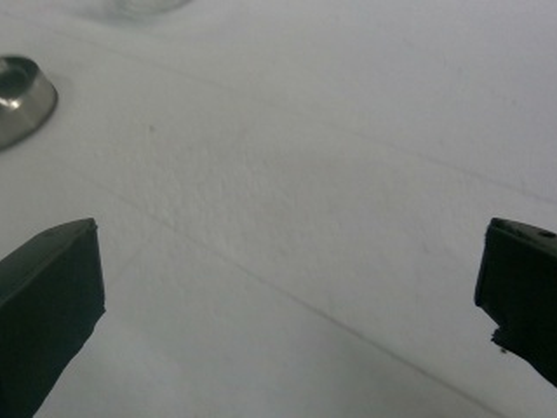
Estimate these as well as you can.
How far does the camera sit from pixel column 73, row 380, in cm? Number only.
13.8
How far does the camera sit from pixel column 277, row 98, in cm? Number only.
22.0
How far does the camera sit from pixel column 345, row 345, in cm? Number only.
14.2
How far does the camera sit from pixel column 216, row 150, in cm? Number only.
20.0
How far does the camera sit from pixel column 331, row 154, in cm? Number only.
19.4
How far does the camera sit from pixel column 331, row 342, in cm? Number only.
14.3
